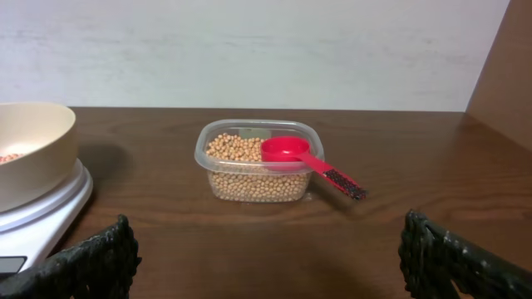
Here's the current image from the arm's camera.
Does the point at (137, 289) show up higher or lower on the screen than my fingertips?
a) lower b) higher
a
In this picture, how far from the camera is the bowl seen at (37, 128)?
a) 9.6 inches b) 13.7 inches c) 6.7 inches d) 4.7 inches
b
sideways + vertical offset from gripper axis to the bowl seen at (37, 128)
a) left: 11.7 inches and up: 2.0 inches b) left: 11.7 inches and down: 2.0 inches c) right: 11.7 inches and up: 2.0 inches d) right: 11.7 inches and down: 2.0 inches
b
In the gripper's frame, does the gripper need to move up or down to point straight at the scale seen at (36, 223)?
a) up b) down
b
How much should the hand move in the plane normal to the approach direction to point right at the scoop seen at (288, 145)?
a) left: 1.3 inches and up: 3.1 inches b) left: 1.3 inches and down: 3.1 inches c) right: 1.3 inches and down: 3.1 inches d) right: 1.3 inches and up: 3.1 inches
c
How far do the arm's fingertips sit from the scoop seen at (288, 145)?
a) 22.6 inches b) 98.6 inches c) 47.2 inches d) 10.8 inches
d
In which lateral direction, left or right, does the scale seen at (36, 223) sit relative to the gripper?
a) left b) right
a
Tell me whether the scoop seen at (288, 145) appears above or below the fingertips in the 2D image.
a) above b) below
a
